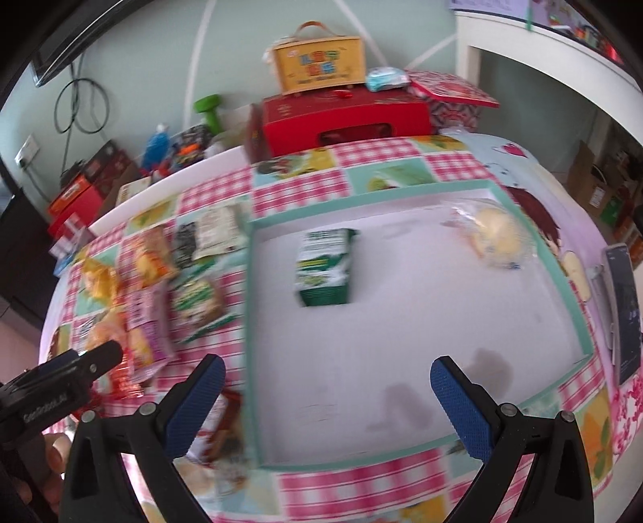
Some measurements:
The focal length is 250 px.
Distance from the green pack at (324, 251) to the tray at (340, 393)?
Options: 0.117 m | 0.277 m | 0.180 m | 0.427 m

0.117 m

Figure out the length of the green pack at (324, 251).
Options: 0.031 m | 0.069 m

0.069 m

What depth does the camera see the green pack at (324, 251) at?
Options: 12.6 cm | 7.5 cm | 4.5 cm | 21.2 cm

21.2 cm

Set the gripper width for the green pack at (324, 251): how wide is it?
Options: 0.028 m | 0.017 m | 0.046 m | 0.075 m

0.046 m

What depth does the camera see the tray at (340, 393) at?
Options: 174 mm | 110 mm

174 mm

